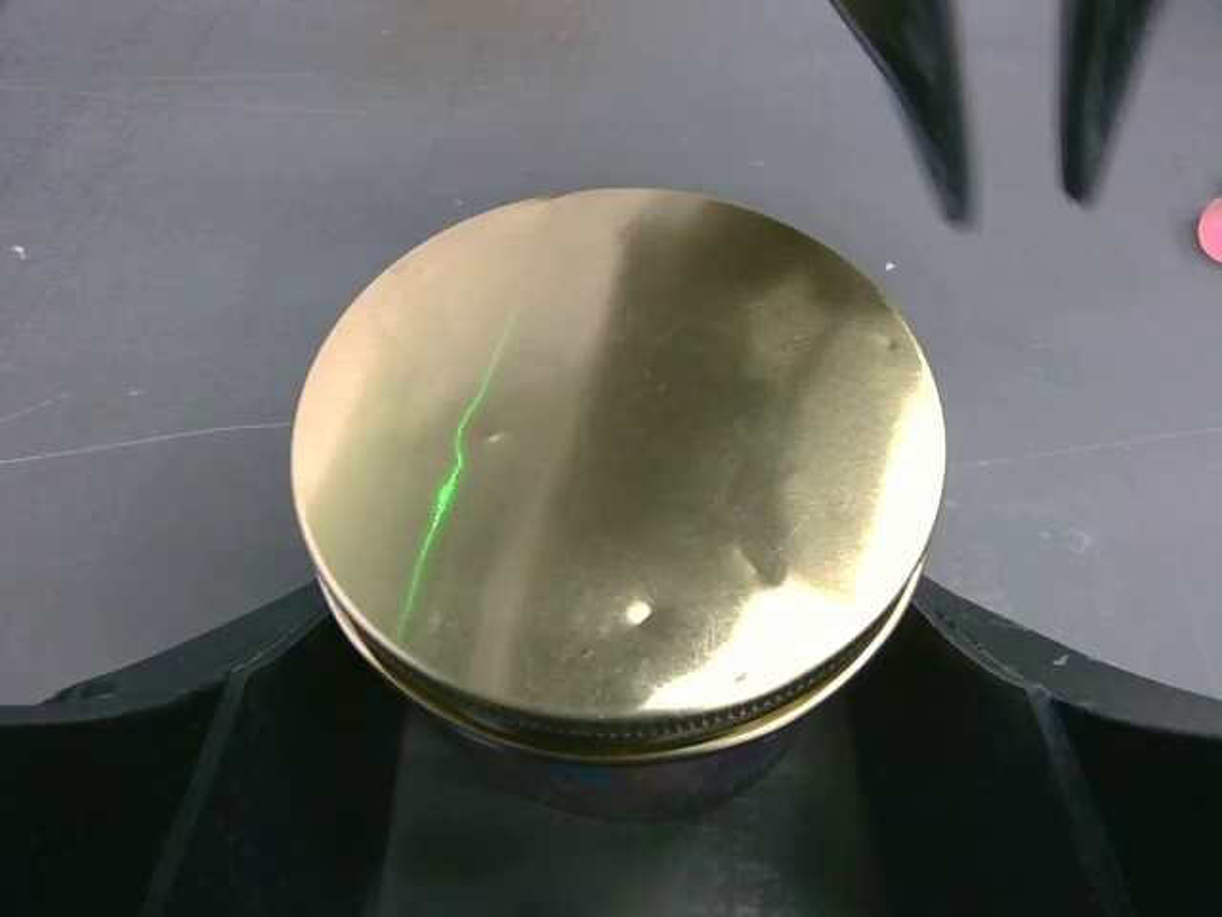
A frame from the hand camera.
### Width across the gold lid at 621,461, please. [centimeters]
About 7.9 cm across.

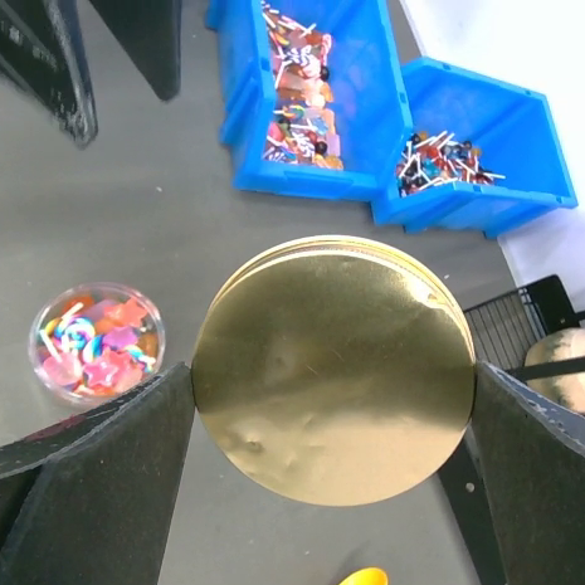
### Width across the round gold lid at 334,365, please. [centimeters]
About 8.0 cm across.

